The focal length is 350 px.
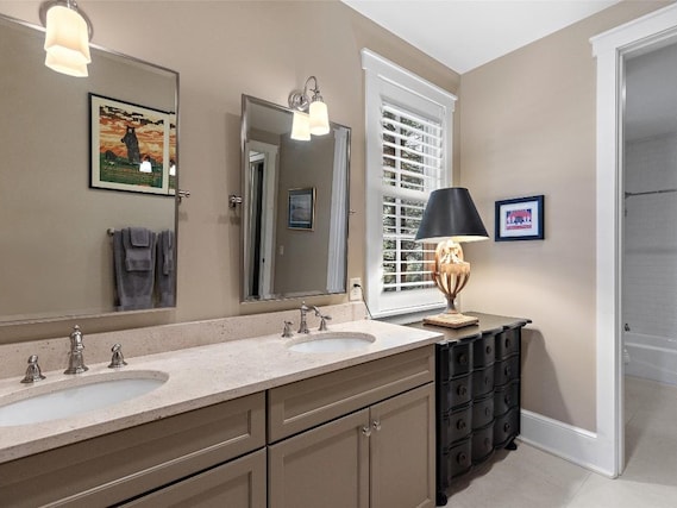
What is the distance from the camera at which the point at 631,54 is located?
191cm

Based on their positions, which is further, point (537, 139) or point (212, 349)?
point (537, 139)

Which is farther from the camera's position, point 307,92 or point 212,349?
point 307,92

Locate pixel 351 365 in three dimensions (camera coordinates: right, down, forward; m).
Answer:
(0.05, 0.40, 1.26)

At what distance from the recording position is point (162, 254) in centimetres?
137

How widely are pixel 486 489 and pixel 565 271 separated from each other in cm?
134

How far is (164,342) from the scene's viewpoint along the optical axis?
1.35 m

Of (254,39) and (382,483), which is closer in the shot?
(382,483)

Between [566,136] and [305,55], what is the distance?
1653mm

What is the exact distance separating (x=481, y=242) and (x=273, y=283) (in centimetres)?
169

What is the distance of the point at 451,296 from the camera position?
210cm

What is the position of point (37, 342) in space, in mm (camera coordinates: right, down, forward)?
(-941, 276, 1128)

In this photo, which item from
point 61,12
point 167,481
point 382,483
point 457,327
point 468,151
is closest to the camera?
point 167,481

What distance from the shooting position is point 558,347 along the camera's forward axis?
2.16m

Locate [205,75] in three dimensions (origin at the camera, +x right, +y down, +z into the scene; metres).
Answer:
(-0.56, -0.76, 1.50)

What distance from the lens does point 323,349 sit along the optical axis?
5.50 feet

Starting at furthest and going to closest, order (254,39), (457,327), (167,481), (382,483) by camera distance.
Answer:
1. (457,327)
2. (254,39)
3. (382,483)
4. (167,481)

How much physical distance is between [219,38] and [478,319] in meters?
2.10

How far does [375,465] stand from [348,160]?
1488 mm

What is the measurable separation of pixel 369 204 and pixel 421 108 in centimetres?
87

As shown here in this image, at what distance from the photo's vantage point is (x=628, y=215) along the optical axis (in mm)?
3711

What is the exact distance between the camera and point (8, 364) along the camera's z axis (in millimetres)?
1083

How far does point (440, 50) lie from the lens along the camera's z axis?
240cm
